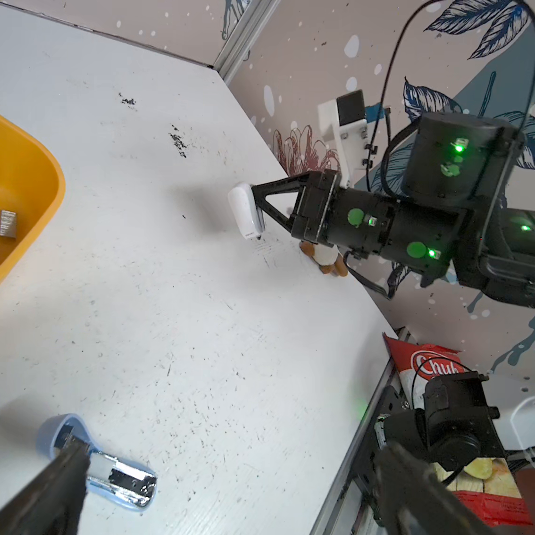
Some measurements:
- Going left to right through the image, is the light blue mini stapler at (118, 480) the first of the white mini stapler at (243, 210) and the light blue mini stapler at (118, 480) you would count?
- yes
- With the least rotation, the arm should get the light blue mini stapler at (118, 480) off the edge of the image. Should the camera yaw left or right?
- right
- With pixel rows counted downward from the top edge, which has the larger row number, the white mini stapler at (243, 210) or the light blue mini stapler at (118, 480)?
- the light blue mini stapler
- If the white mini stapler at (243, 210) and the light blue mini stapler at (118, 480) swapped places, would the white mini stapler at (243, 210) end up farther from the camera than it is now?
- no
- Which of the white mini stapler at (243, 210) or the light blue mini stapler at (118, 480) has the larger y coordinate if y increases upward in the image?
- the white mini stapler
